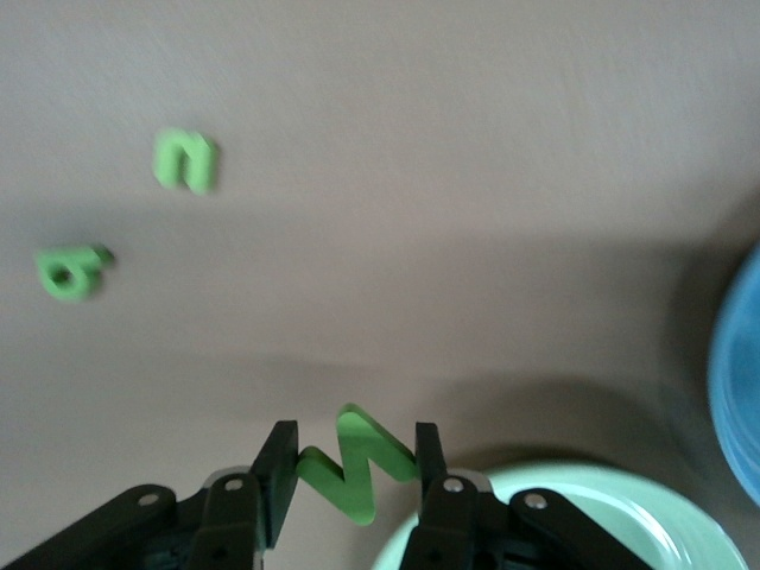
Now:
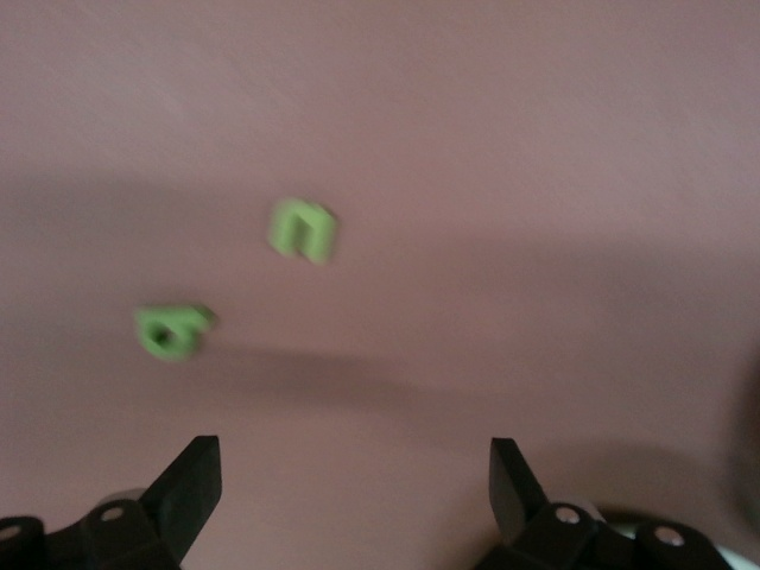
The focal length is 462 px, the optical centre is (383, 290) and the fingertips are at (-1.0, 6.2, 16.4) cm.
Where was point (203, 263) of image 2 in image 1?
[95, 200]
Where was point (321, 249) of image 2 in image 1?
[201, 179]
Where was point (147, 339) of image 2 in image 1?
[48, 280]
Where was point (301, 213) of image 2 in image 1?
[181, 143]
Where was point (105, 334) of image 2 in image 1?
[10, 279]
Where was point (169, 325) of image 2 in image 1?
[68, 266]
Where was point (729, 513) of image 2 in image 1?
[662, 446]
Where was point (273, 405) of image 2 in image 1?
[175, 342]
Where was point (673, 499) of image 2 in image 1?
[604, 433]
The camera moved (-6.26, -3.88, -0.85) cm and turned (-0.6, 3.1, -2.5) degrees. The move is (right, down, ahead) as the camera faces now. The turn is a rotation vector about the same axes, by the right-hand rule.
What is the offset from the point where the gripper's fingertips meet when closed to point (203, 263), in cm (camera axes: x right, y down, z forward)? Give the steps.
Match in image 1: (95, 200)
Lens distortion: small
Without the rotation = (95, 200) rotated by (0.6, -3.1, 2.5) degrees = (63, 178)
Disparity in x = 63 - 203 = -140 px
Pixels from centre = 63 - 383 = -320 px
Depth = (focal length · move right - pixels from centre · move ahead) / disparity = (462 · (-6.26) - (-320) · (-0.85)) / (-140) = (-2892.12 - 272) / (-140) = -3164.12 / (-140) = 22.6 cm
Right of the camera = (x - centre x) · depth / focal length = (203 - 383) · 22.6 / 462 = -8.8 cm
Down from the camera = (y - centre y) · depth / focal length = (263 - 290) · 22.6 / 462 = -1.3 cm
Offset = (right, down, depth) - fingertips = (-8.8, -1.3, 22.6) - (-1.0, 6.2, 16.4) = (-7.8, -7.5, 6.2) cm
Between the fingers? no
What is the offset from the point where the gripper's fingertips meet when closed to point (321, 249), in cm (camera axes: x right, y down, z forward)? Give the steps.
Match in image 1: (201, 179)
Lens distortion: small
Without the rotation = (201, 179) rotated by (0.6, -3.1, 2.5) degrees = (176, 163)
Disparity in x = 176 - 321 = -145 px
Pixels from centre = 176 - 383 = -207 px
Depth = (focal length · move right - pixels from centre · move ahead) / disparity = (462 · (-6.26) - (-207) · (-0.85)) / (-145) = (-2892.12 - 175.95) / (-145) = -3068.07 / (-145) = 21.2 cm
Right of the camera = (x - centre x) · depth / focal length = (321 - 383) · 21.2 / 462 = -2.8 cm
Down from the camera = (y - centre y) · depth / focal length = (249 - 290) · 21.2 / 462 = -1.9 cm
Offset = (right, down, depth) - fingertips = (-2.8, -1.9, 21.2) - (-1.0, 6.2, 16.4) = (-1.8, -8.1, 4.8) cm
Between the fingers? no
